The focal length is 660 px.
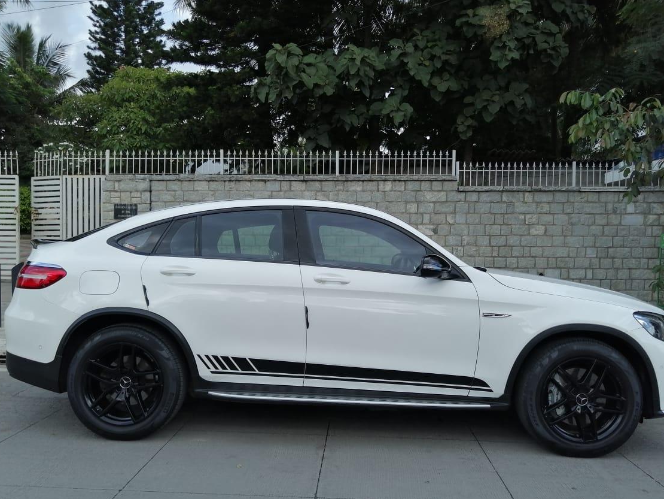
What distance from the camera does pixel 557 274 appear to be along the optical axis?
38.6ft

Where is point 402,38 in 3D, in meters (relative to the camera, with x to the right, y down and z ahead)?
(1.54, -4.62, 14.59)

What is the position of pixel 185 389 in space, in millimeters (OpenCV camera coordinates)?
(-1044, 996, 4679)

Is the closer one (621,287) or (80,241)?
(80,241)

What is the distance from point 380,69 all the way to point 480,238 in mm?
3736

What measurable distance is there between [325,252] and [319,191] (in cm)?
722

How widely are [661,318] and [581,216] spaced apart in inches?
290

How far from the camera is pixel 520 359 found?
14.9ft

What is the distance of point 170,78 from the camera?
19275 millimetres

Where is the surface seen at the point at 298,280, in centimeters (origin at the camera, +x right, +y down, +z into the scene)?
(-23, 21, 462)

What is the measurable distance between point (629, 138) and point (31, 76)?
3072 cm

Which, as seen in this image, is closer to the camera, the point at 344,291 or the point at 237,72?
the point at 344,291

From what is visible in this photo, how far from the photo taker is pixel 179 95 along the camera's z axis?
19740mm

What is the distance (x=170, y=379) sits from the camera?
15.1ft

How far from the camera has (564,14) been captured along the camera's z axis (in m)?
13.7

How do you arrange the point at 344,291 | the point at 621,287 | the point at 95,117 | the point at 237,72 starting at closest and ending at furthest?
the point at 344,291 → the point at 621,287 → the point at 237,72 → the point at 95,117

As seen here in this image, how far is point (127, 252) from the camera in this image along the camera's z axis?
188 inches

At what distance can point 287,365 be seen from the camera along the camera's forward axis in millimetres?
4601

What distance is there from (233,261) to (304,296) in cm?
59

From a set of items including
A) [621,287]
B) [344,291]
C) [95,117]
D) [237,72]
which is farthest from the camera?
[95,117]

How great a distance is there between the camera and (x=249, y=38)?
17.4 metres

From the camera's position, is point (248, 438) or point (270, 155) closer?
point (248, 438)

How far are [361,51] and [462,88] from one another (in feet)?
7.89
